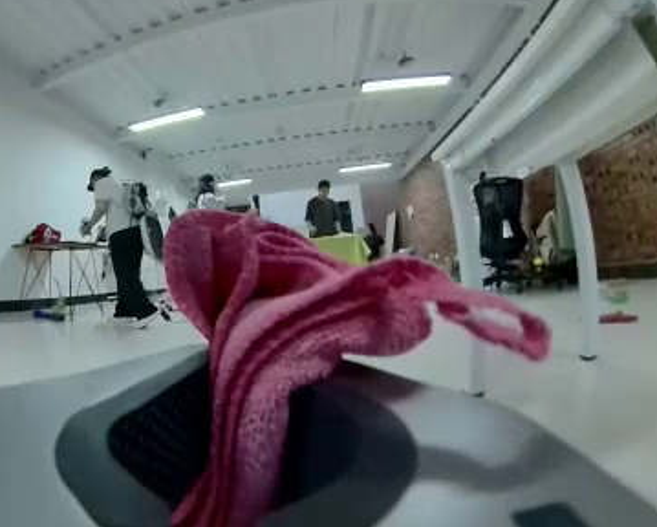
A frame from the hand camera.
how far away is the point at <43, 304> from the camera in this shot
Round it.
=> 2.1 m.
What distance separates the point at <359, 108> from the point at <205, 88>? Round it.
=> 2.5 m.
Has the point at <390, 55> got more than 7 m of space between it and the camera?
=> Nope.
How far is the point at <205, 88> from me, looking through this camera? Round it.
=> 2.9 m.
